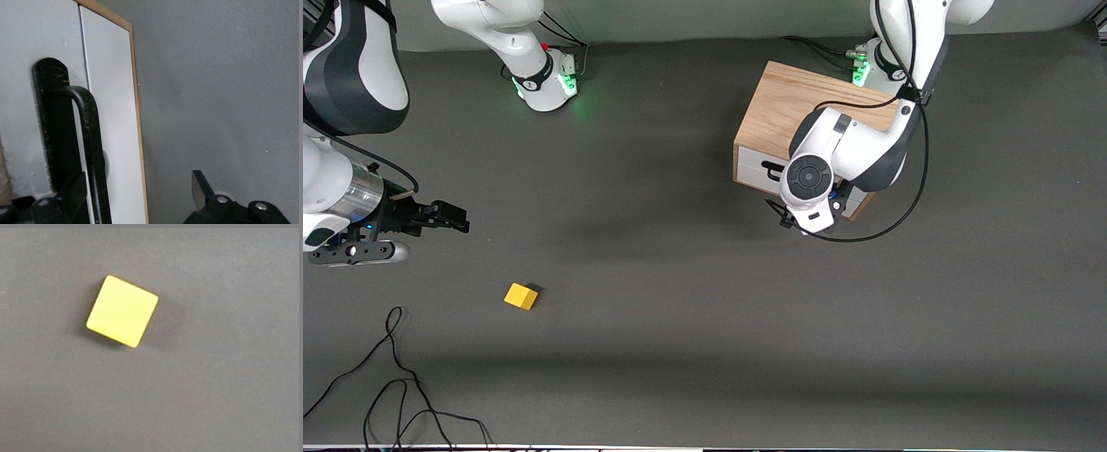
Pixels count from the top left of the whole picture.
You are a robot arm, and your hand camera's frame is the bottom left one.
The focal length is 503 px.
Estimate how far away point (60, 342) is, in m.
0.506
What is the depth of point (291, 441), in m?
0.519
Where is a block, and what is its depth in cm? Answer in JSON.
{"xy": [122, 310], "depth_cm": 44.8}
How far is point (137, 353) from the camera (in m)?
0.505
